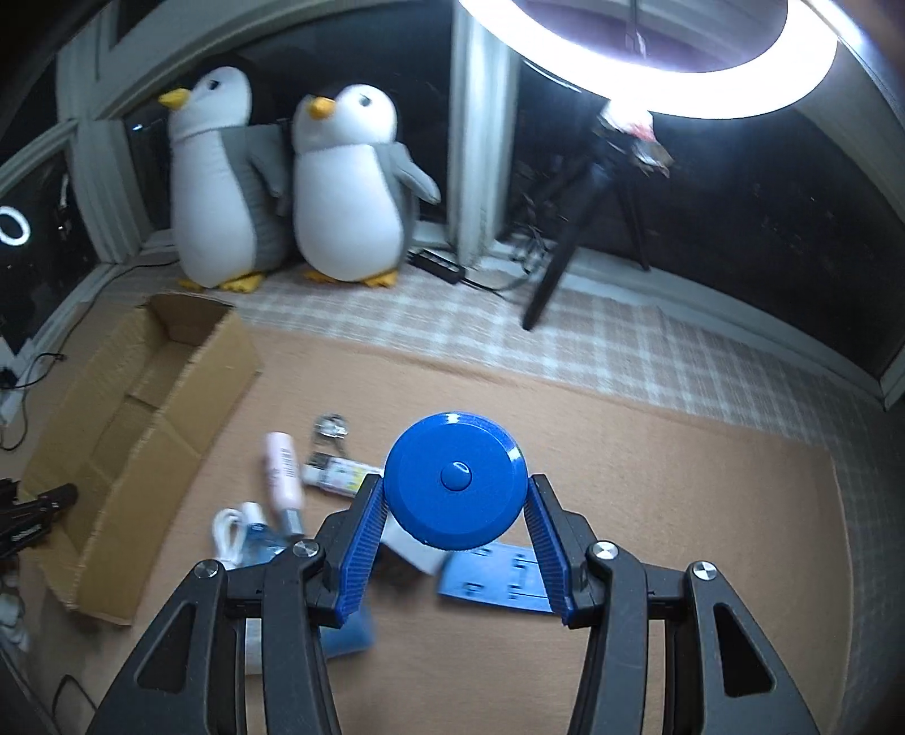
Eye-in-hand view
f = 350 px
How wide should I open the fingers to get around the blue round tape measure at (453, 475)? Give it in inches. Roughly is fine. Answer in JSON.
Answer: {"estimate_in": 2}
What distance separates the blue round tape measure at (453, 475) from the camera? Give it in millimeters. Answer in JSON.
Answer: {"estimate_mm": 106}
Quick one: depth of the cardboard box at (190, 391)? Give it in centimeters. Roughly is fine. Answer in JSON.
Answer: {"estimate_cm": 18}
